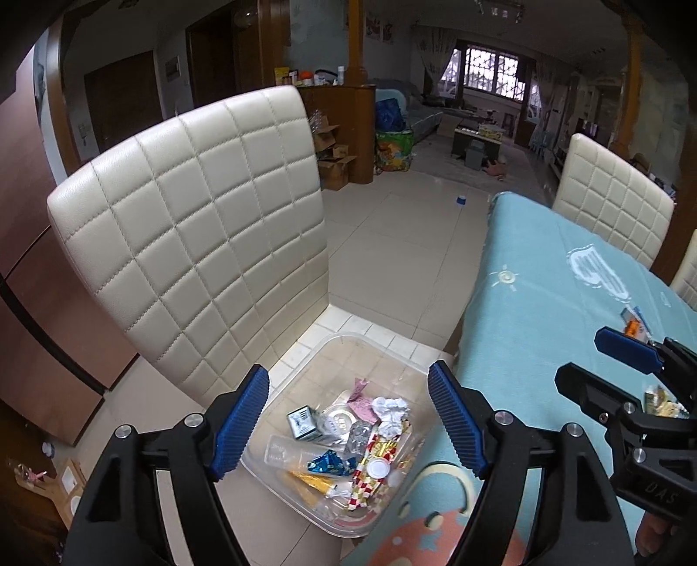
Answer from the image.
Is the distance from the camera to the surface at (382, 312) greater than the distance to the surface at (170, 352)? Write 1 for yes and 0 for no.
1
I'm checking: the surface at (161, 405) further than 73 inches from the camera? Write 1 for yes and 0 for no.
0
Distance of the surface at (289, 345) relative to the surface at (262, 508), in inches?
24.5 inches
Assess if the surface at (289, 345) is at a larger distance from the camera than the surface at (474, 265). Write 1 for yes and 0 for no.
0
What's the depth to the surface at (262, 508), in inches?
25.4 inches
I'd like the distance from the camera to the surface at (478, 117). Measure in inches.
139.9 inches
